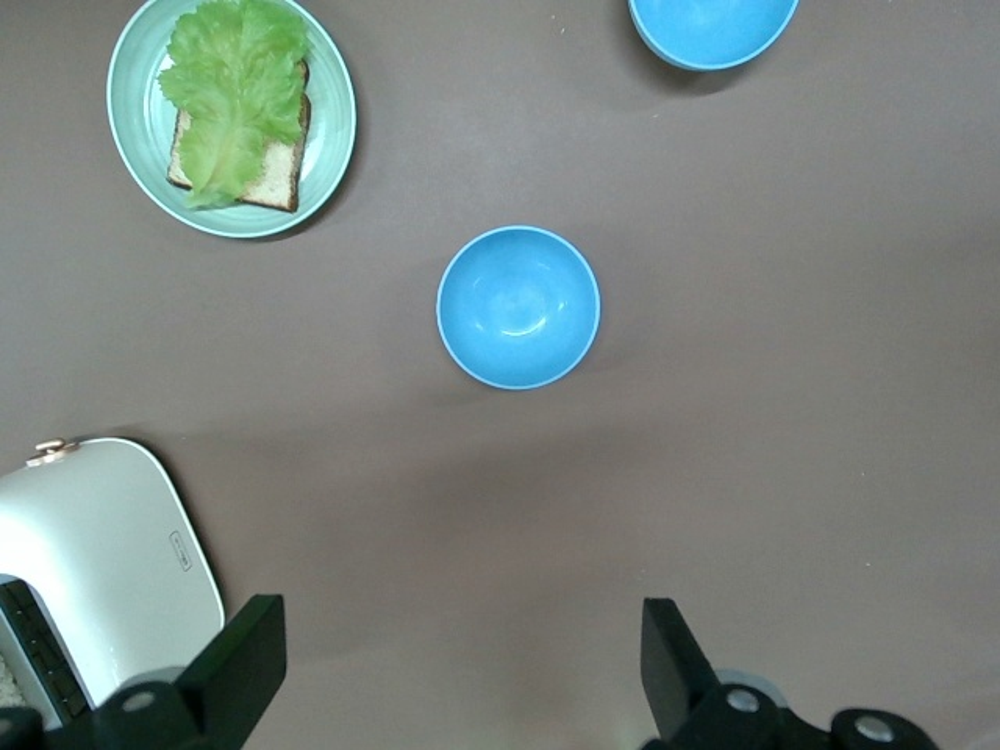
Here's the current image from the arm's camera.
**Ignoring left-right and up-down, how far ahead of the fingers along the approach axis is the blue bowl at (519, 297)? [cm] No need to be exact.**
approximately 39 cm

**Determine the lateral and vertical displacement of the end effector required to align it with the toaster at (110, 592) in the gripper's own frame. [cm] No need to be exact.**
30 cm to the left, 13 cm down

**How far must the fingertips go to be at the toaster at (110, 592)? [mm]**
approximately 432 mm

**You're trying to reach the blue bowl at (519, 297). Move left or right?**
right

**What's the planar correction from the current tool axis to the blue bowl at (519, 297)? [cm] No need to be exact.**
2 cm to the right, 10 cm up

